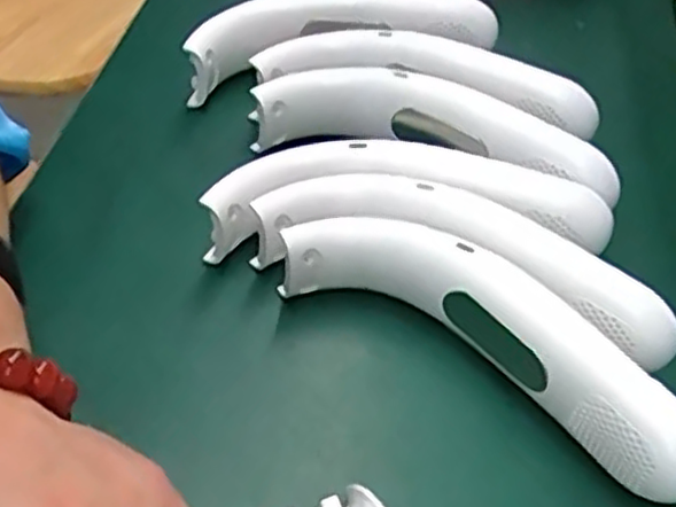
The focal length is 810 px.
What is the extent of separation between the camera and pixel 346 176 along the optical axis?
1.286 ft

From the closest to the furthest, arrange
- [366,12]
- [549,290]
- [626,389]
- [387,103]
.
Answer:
[626,389]
[549,290]
[387,103]
[366,12]

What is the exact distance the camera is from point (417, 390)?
0.371 metres

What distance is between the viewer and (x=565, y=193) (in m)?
0.396

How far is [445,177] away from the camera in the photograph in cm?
39.2

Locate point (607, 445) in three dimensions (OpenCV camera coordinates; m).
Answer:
(0.111, 0.079, 0.331)

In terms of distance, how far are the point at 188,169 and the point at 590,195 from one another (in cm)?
21.9

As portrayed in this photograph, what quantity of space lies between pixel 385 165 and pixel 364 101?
0.069m

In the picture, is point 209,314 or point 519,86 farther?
point 519,86

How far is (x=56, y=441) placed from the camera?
26.0cm

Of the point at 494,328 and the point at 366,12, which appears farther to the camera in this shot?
the point at 366,12

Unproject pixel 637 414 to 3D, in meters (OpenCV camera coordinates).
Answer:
(0.115, 0.062, 0.309)

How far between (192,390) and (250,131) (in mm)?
174

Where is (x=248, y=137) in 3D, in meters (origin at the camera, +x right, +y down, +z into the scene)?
(-0.052, -0.068, 0.477)

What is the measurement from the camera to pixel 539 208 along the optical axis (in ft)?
1.267

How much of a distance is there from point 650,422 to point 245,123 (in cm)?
28.4

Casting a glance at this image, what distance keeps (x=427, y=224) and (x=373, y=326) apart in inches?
2.25

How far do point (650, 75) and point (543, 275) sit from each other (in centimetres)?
34.2

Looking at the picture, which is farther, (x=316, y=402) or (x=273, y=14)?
(x=273, y=14)

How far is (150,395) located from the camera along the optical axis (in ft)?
1.223

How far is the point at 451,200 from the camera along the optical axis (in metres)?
0.382

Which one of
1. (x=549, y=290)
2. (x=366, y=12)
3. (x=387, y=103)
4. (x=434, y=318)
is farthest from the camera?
(x=366, y=12)

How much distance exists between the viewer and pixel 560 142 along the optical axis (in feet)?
1.372
